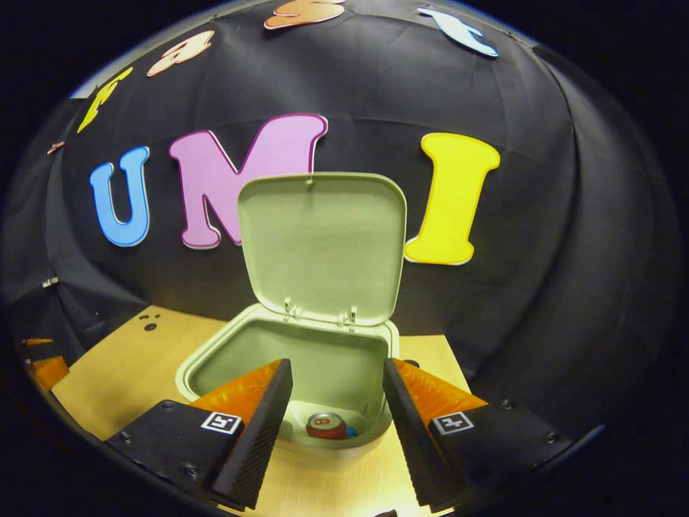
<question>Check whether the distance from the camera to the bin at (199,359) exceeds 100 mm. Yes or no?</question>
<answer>yes</answer>
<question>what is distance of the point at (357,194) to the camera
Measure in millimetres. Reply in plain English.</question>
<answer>About 217 mm.</answer>
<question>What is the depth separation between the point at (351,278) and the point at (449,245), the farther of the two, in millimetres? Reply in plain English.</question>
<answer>172 mm, approximately.</answer>
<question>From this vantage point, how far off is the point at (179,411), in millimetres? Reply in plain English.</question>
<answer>Approximately 53 mm.</answer>
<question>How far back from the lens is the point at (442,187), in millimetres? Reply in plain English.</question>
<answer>That's 374 mm.</answer>
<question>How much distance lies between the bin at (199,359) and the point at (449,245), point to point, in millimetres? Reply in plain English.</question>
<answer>About 469 mm, straight-line.</answer>
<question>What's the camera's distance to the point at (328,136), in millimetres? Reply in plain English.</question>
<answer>Close to 348 mm.</answer>
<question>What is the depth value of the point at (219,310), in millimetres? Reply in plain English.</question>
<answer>Estimated at 597 mm.</answer>
